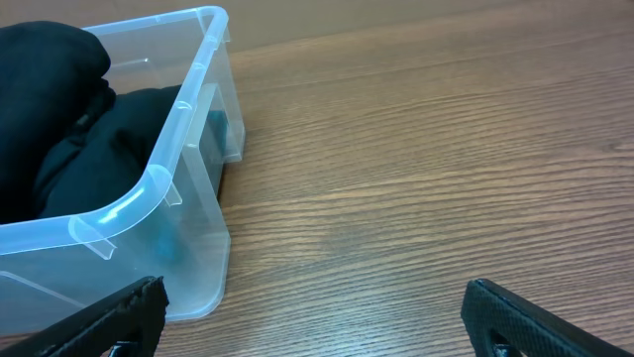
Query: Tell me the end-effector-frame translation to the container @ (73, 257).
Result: 11.9 cm to the left, 3.0 cm down and 5.4 cm forward
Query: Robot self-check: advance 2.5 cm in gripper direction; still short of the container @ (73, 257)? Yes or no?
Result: Yes
